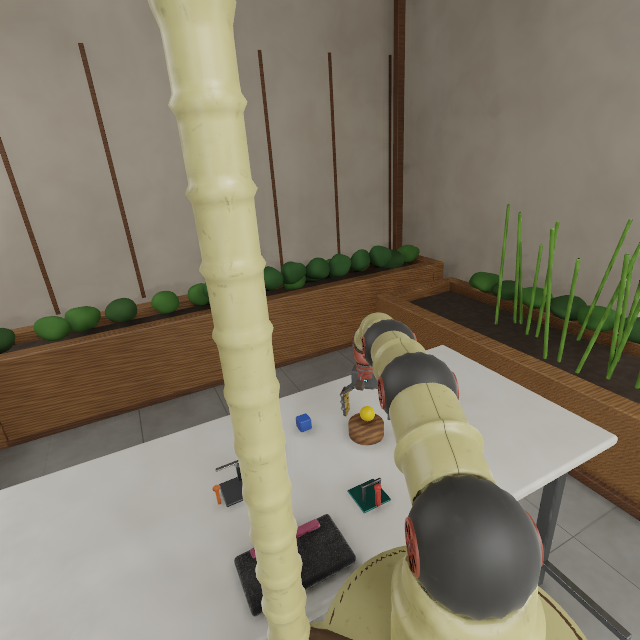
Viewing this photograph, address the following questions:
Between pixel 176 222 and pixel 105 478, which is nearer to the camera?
pixel 105 478

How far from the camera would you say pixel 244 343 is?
11.88 inches

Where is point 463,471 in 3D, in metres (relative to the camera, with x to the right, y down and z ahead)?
(0.154, 0.162, 0.429)

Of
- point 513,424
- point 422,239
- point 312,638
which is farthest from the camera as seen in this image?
point 422,239

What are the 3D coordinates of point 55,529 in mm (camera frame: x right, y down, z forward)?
(-719, 569, 1090)

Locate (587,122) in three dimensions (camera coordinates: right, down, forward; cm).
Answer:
(173.0, -127.7, 259.3)

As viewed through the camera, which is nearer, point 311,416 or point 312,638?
point 312,638

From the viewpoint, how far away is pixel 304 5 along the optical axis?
3.376 metres

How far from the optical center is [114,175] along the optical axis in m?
3.149

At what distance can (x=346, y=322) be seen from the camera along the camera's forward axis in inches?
138.25

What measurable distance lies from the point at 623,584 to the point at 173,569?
1.713 meters

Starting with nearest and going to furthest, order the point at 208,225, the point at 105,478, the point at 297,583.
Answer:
1. the point at 208,225
2. the point at 297,583
3. the point at 105,478

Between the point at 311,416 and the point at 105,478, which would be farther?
the point at 311,416

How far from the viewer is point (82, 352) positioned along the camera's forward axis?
2.623 meters

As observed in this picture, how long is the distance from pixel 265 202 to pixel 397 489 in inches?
123.98

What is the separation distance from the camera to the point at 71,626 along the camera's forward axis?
0.856 metres

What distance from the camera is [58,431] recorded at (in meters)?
2.713

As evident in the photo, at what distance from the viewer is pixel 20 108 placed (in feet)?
9.119

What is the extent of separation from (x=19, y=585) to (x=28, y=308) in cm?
283.7

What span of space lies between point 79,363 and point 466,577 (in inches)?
112.36

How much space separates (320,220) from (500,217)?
1.676m

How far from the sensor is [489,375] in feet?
5.439

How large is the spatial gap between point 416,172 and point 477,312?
1.780 metres
